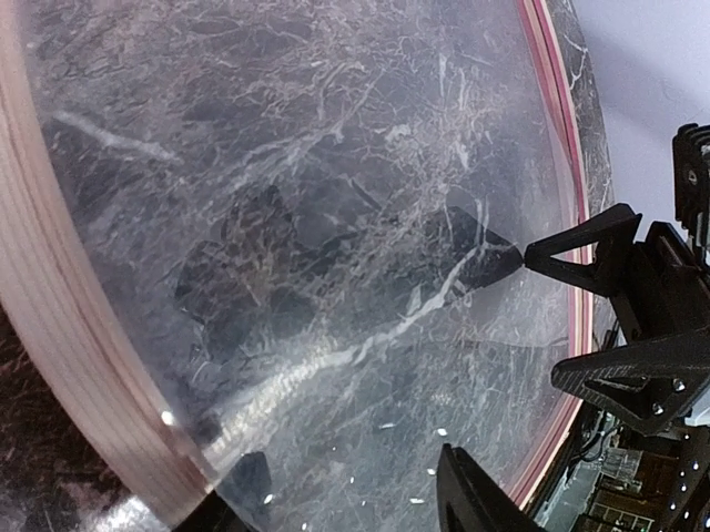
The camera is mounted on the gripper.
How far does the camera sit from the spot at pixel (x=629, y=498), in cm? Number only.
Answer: 342.6
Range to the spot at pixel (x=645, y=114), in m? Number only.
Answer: 0.384
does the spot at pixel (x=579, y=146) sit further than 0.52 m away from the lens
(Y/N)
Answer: N
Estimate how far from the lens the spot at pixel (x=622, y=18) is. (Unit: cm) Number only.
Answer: 32.8
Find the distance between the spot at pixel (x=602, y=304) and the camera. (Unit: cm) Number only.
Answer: 42.1
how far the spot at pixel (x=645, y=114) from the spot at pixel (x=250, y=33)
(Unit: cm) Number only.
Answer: 54.7
